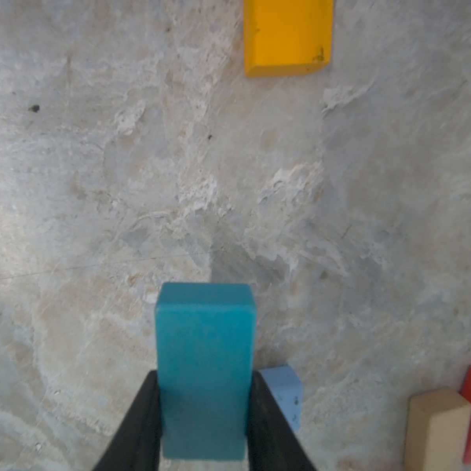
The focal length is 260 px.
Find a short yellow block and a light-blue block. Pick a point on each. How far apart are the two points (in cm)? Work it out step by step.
Short yellow block: pixel (287, 26), depth ~ 9.2 cm
Light-blue block: pixel (204, 313), depth ~ 7.4 cm
Difference across the image ~ 9.3 cm
Depth difference = 9.2 - 7.4 = 1.8 cm
Straight-line distance = sqrt(difference across the image**2 + depth difference**2) = sqrt(9.3**2 + 1.8**2) = 9.5 cm
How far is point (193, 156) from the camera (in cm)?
11.3
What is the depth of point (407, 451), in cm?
18.1
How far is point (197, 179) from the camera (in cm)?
11.6
